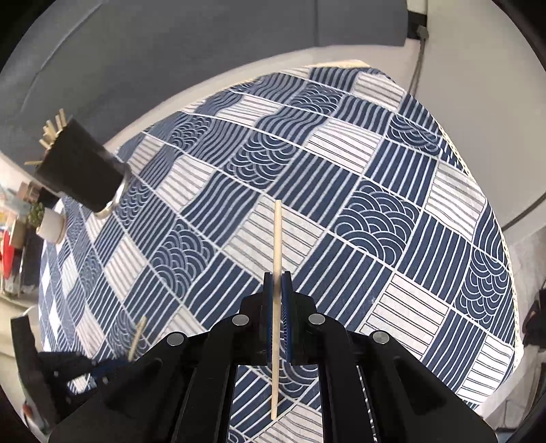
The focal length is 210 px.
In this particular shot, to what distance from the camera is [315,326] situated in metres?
0.075

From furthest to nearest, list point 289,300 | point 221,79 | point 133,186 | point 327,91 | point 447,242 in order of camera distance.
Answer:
point 221,79, point 133,186, point 327,91, point 447,242, point 289,300

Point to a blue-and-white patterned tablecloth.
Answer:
[341, 191]

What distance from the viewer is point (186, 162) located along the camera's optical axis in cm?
26.7

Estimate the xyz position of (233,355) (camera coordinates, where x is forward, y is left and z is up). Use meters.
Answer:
(0.063, 0.014, -0.045)

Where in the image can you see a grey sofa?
(170, 51)

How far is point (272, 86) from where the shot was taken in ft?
0.953

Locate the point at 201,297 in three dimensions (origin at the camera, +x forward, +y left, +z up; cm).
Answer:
(19.2, 7.0, -7.0)

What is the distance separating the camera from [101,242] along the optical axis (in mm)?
261

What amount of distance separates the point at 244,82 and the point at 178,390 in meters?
0.411

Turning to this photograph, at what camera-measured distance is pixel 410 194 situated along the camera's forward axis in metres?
0.181

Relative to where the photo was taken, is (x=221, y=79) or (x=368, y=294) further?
(x=221, y=79)

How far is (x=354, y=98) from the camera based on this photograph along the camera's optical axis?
0.243 metres

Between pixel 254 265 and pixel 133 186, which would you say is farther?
pixel 133 186

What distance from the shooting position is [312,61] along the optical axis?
0.350 m

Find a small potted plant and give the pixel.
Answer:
(46, 221)

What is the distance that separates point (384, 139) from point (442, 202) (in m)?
0.101

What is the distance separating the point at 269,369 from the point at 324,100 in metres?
0.333

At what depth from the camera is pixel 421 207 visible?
17.3 centimetres

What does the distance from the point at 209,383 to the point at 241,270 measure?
0.147 meters
